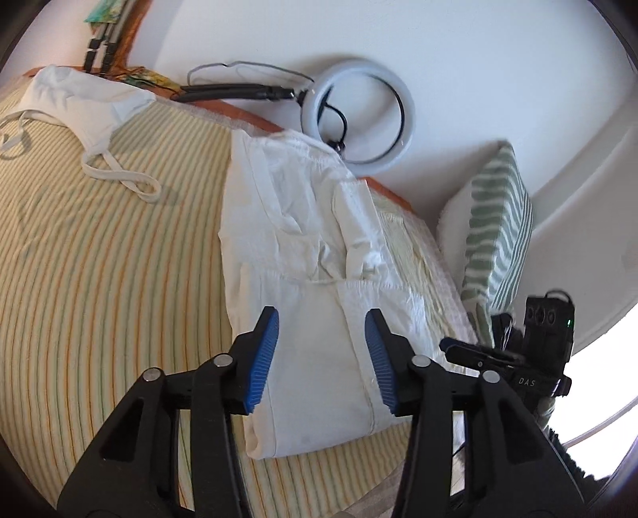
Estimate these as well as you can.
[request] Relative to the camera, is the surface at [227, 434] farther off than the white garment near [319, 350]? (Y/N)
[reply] N
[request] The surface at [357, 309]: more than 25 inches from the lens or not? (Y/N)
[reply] N
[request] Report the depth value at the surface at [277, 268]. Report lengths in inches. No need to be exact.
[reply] 9 inches.
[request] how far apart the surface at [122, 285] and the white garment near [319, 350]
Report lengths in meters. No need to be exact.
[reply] They're about 0.18 meters apart.
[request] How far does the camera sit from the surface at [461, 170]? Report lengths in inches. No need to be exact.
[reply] Looks like 25 inches.
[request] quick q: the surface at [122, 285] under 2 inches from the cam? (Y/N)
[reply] N
